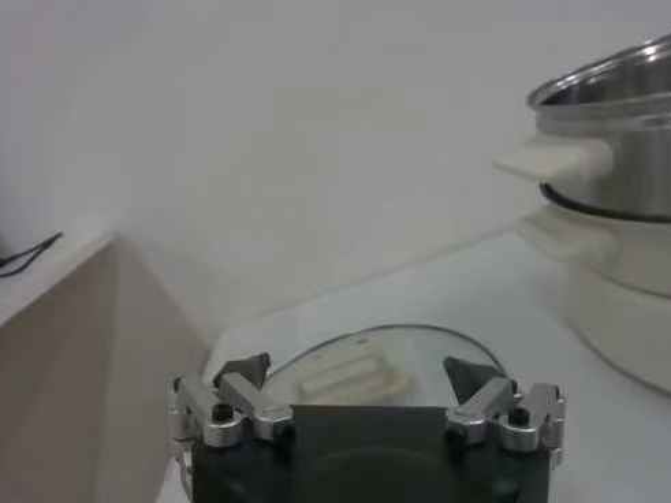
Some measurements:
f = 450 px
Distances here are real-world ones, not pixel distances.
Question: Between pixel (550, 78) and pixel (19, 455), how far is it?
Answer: roughly 1005 mm

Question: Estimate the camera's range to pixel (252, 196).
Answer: roughly 628 mm

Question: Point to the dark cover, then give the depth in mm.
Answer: dark cover not found

